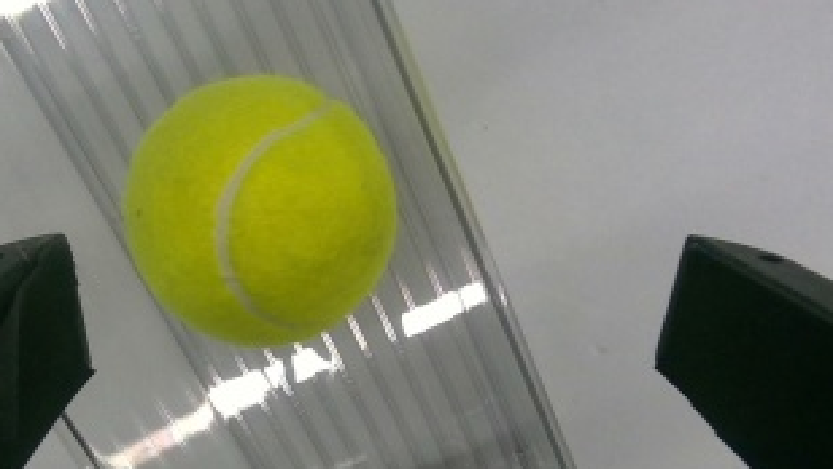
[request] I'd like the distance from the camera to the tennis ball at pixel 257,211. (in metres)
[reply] Close to 0.118 m.
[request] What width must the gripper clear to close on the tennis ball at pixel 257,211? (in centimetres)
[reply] Best guess: 6.0 cm.
